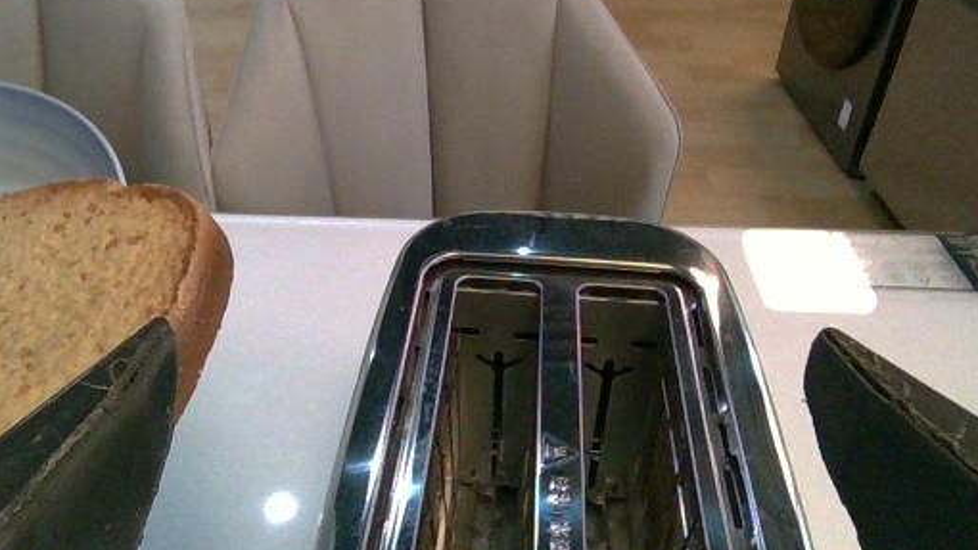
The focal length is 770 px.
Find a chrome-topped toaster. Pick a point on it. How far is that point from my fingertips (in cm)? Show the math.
Where the fingertips would meet: pixel (488, 350), depth ≈ 10.0 cm
Chrome-topped toaster: pixel (562, 458), depth ≈ 26.4 cm
Forward = object depth - fingertip depth = 26.4 - 10.0 = 16.4 cm
Right of the fingertips ≈ 3.9 cm
Down from the fingertips ≈ 7.5 cm
Total distance = √(forward² + right² + down²) = √(16.4² + 3.9² + 7.5²) = 18.5 cm
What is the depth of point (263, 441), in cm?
50.2
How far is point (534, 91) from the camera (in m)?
0.863
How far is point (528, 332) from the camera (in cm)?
35.4
